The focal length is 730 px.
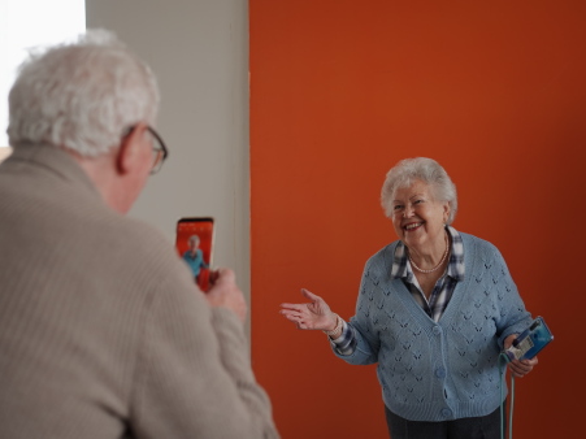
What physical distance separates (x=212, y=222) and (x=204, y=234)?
0.09ft

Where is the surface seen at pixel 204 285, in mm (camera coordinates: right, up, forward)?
(-149, -110, 1225)

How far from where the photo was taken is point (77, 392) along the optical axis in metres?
0.88

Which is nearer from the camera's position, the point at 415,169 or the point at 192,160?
the point at 415,169

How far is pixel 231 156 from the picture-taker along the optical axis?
307 cm

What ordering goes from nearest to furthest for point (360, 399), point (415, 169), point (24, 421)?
point (24, 421)
point (415, 169)
point (360, 399)

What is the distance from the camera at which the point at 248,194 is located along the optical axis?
301 cm

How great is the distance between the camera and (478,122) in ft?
8.77

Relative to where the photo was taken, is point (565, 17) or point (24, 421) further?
point (565, 17)

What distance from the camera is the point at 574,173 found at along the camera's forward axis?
256cm

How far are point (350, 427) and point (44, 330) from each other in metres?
2.20

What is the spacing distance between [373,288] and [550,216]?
71 cm

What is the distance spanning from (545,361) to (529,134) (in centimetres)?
81

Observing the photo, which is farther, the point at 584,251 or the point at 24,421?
the point at 584,251

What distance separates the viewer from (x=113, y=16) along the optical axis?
3271 millimetres

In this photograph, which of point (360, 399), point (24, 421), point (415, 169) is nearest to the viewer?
point (24, 421)

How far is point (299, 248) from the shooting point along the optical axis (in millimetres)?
2933

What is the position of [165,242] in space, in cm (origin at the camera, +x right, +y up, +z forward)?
(-17, -3, 95)

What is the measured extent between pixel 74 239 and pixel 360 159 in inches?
79.8

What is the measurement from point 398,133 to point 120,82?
6.13 feet

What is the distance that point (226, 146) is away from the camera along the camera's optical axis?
307cm

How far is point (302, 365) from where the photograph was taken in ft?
9.71

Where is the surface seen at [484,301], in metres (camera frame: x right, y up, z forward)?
(0.60, -0.26, 2.31)
